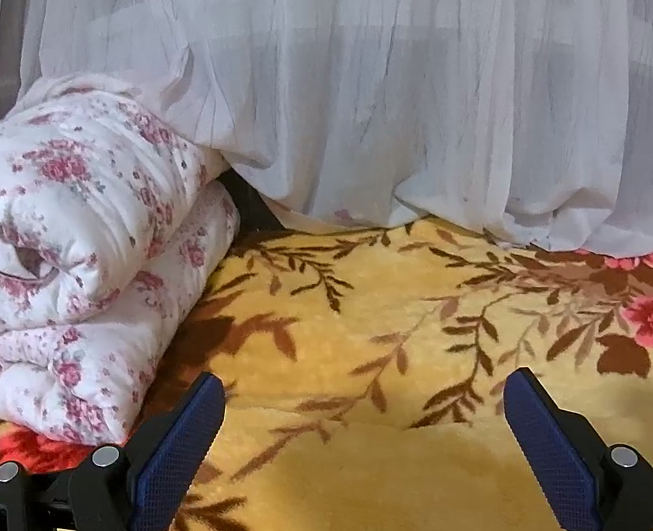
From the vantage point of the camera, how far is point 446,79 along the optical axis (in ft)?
1.932

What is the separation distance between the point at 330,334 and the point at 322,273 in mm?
168

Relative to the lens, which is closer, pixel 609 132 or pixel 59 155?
pixel 59 155

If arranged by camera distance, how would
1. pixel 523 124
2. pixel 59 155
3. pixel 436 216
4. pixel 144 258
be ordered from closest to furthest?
pixel 59 155 → pixel 144 258 → pixel 523 124 → pixel 436 216

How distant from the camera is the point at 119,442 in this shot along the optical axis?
1.029 feet

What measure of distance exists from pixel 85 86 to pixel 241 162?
0.283 m

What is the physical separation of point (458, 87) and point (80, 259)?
23.42 inches

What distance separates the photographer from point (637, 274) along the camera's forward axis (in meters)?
0.569

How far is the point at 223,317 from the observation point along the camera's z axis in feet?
1.719

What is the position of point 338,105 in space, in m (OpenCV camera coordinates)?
(0.017, -0.268, 0.621)

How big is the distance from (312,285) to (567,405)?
0.392m

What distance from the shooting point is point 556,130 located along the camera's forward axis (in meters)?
0.585

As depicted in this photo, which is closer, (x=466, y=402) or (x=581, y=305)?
(x=466, y=402)

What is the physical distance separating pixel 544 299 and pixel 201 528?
54.5 cm

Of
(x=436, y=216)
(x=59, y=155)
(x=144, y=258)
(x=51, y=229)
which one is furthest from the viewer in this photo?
(x=436, y=216)

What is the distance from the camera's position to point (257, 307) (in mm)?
536

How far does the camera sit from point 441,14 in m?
0.543

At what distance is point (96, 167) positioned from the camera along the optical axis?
34.3 centimetres

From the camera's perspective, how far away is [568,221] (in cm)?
65.8

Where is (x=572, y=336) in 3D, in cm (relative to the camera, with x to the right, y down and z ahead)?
(33.0, 9.5, 45.0)

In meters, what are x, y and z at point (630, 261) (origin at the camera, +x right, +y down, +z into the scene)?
(0.594, -0.012, 0.604)

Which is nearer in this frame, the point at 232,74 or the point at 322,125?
the point at 232,74

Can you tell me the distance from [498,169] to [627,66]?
0.330m
